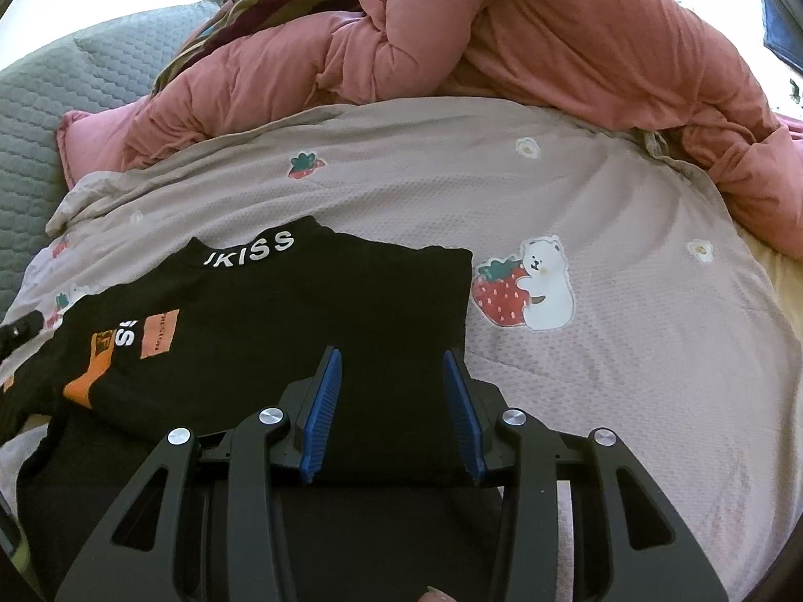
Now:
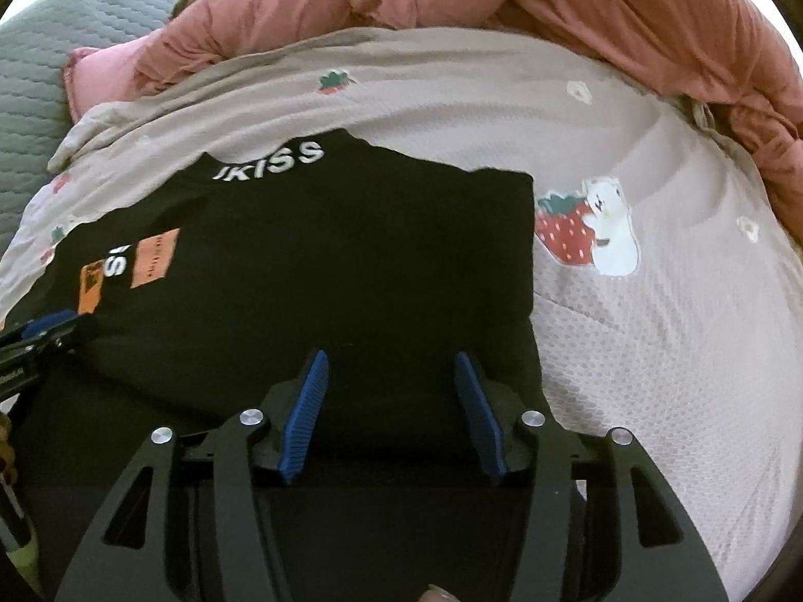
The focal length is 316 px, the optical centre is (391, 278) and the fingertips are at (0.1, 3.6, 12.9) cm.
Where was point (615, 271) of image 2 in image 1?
[548, 325]
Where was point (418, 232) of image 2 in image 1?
[373, 311]
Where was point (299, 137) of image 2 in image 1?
[274, 227]
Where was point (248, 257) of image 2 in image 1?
[239, 336]
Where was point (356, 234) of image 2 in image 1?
[323, 315]
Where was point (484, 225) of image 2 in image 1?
[427, 301]
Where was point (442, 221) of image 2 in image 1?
[393, 300]
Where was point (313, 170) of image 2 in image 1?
[286, 257]
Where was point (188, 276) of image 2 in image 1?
[190, 352]
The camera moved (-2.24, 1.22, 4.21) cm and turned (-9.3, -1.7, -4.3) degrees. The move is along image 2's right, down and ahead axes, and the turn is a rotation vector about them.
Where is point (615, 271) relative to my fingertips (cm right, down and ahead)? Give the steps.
Same point in image 1: (548, 325)
Lens distortion: too large to triangulate
Depth ≈ 15.5 cm
Right of the camera ≈ 13.4 cm
Down from the camera ≈ -0.4 cm
From the fingertips = (right, down, depth) − fingertips = (13.4, -0.4, 15.5) − (0.1, 3.6, 12.9) = (13.3, -4.0, 2.6) cm
Between the fingers? no
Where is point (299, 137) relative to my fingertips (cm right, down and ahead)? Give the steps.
Same point in image 1: (274, 227)
Lens distortion: too large to triangulate
Depth ≈ 22.9 cm
Right of the camera ≈ -7.4 cm
Down from the camera ≈ -11.4 cm
From the fingertips = (right, down, depth) − fingertips = (-7.4, -11.4, 22.9) − (0.1, 3.6, 12.9) = (-7.5, -15.0, 10.0) cm
Between the fingers? no
